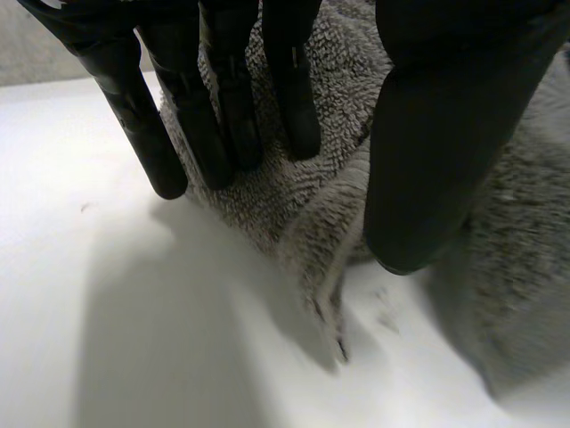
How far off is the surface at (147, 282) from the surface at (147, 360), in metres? About 0.070 metres
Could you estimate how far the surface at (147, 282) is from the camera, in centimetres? About 31.0 centimetres
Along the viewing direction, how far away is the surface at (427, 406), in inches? About 10.4 inches
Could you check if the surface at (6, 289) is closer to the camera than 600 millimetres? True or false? True
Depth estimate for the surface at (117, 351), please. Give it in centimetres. About 26.8 centimetres
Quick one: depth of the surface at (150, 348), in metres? About 0.273 metres
